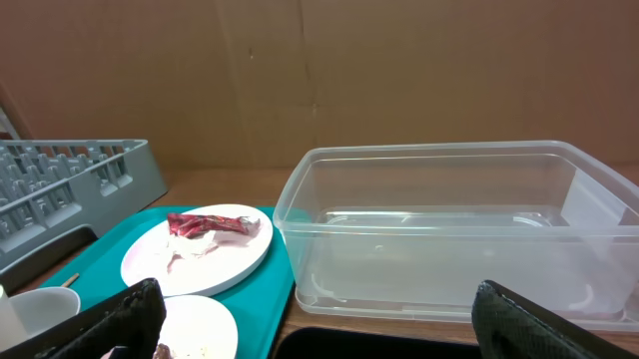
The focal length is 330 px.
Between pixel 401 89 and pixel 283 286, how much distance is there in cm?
38.2

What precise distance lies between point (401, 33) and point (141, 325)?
54.1cm

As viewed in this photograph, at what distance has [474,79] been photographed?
1.718 ft

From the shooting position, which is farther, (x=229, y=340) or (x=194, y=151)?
(x=194, y=151)

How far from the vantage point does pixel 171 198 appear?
0.600 metres

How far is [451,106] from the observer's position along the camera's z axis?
55.0 centimetres

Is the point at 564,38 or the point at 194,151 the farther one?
the point at 194,151

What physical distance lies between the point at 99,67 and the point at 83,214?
35.7 centimetres

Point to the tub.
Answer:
(449,220)

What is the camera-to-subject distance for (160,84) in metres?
0.646

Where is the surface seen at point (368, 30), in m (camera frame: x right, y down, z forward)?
(0.084, -0.240, 0.523)

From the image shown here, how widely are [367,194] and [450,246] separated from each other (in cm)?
20.1

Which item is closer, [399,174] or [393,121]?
[399,174]

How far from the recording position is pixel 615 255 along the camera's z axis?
249mm

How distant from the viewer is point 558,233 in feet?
0.797

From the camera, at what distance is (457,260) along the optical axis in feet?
0.896

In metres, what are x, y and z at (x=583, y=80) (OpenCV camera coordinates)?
(0.413, -0.152, 0.496)

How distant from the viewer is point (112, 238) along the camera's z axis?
472 mm
